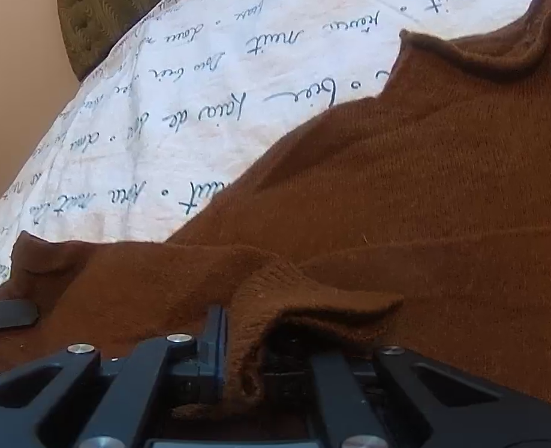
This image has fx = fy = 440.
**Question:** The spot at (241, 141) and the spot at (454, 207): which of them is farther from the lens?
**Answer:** spot at (241, 141)

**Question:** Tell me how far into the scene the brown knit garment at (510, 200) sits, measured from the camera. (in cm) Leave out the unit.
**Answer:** 14.7

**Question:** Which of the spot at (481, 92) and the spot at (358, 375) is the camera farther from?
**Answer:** spot at (481, 92)

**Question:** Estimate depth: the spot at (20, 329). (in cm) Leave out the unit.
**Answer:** 23.6

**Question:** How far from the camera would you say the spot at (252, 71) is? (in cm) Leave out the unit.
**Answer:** 29.3

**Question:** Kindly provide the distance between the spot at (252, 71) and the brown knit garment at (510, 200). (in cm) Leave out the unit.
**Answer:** 20.1

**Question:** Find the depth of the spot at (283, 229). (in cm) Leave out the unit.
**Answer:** 19.5

